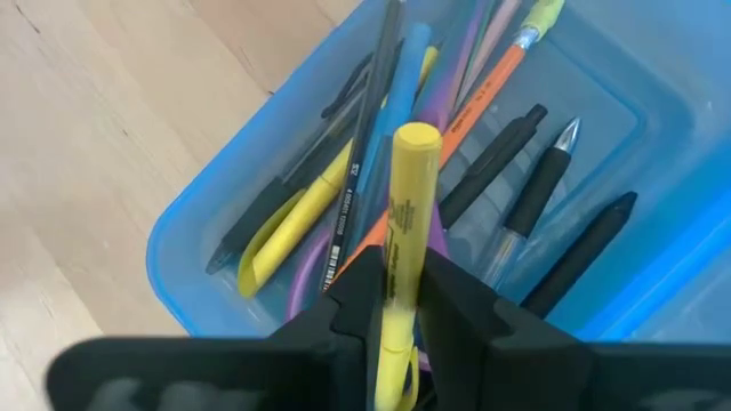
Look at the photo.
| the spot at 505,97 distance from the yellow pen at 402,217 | 10.9 centimetres. |
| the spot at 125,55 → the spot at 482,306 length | 21.2 centimetres. |
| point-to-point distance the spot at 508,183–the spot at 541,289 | 4.6 centimetres. |
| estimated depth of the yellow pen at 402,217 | 8.0 centimetres. |
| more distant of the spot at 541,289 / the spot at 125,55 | The spot at 125,55. |
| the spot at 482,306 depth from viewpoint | 6.9 centimetres. |
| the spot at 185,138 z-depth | 18.2 centimetres. |
